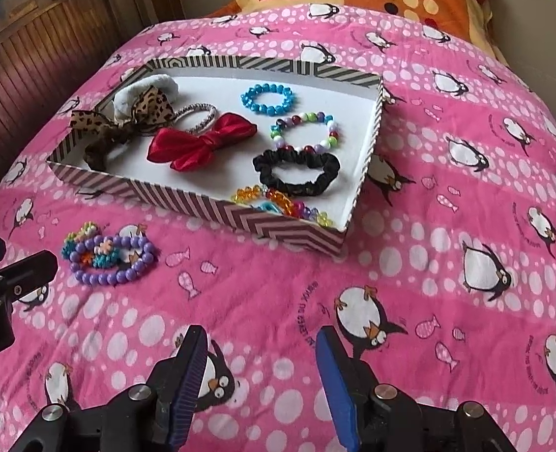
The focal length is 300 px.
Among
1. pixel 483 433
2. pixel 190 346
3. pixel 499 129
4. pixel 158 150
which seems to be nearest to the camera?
pixel 483 433

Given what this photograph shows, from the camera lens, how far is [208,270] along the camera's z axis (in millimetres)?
222

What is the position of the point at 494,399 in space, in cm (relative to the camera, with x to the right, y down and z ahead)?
(16.1, 11.8, 15.0)

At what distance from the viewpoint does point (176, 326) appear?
197 millimetres

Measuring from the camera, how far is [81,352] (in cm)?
18.5

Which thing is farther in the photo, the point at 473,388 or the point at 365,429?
the point at 473,388

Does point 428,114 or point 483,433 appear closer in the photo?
point 483,433

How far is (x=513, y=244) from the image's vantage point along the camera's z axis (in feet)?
0.727

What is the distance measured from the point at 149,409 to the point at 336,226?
19.5 centimetres

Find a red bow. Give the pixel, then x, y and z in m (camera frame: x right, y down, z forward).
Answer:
[199, 145], at (-0.071, -0.076, 0.270)

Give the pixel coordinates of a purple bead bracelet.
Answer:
(115, 276)

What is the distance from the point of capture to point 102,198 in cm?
27.5

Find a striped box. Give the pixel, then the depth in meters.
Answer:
[204, 208], 0.228 meters

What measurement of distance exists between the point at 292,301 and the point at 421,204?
0.145m

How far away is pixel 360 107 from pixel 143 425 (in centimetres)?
35.3

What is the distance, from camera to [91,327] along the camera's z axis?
19.7 centimetres

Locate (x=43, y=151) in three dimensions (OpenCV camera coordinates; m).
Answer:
(-0.337, -0.120, 0.336)

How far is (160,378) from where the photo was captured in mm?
79

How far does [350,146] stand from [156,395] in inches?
10.78

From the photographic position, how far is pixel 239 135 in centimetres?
27.6
